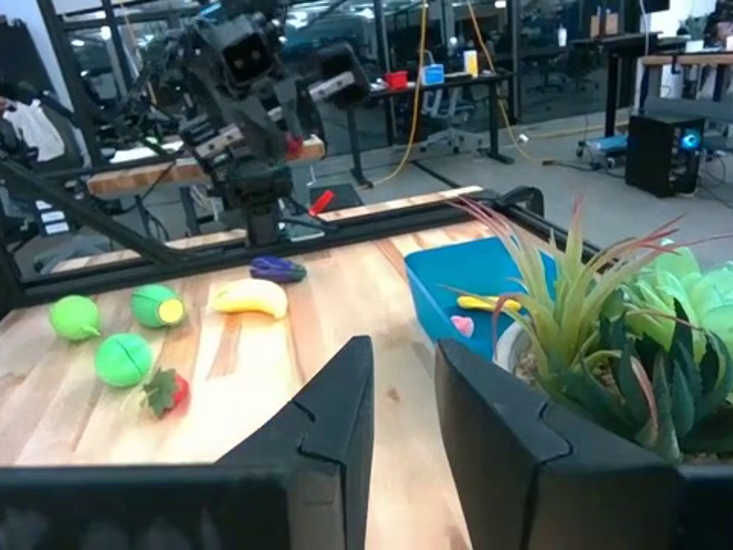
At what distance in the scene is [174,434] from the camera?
0.403 meters

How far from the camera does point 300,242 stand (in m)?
0.733

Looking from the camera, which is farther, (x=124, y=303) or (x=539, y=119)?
(x=539, y=119)

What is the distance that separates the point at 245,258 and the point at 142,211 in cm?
112.7

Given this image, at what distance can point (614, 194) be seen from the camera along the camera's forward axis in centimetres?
317.6

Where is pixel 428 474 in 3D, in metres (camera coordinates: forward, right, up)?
(0.335, 0.042, -0.134)

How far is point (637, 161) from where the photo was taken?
3.176 meters

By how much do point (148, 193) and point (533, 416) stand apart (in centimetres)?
177.3

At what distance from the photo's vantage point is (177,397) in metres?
0.432

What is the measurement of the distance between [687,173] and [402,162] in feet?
7.352

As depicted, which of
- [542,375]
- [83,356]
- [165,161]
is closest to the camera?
[542,375]

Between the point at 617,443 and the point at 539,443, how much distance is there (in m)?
0.010

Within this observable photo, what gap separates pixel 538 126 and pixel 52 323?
522.2 cm

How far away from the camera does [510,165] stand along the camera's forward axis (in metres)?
4.035

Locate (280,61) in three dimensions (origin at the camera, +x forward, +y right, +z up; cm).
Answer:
(46.9, -8.2, 20.2)

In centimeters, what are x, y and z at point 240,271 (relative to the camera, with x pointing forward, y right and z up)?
(70.7, -17.8, 0.6)

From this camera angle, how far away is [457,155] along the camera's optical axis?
4563 millimetres

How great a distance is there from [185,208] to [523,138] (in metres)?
3.307

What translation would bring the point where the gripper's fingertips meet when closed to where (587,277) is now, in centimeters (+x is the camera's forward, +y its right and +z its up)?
(7.9, 7.3, 1.7)

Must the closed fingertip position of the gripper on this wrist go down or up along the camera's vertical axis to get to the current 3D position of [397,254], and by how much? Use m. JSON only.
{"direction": "up", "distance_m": 0.046}

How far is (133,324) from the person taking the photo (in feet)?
1.941

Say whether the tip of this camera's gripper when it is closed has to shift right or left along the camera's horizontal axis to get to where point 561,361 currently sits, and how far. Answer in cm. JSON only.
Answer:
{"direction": "right", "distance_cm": 6.5}

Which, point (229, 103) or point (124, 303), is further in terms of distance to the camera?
point (124, 303)

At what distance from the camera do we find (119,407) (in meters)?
0.444

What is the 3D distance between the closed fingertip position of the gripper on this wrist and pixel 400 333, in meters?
0.392

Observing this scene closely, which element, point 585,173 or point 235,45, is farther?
point 585,173

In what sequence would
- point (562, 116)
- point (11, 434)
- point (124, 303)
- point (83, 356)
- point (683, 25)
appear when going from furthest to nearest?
point (562, 116) → point (683, 25) → point (124, 303) → point (83, 356) → point (11, 434)
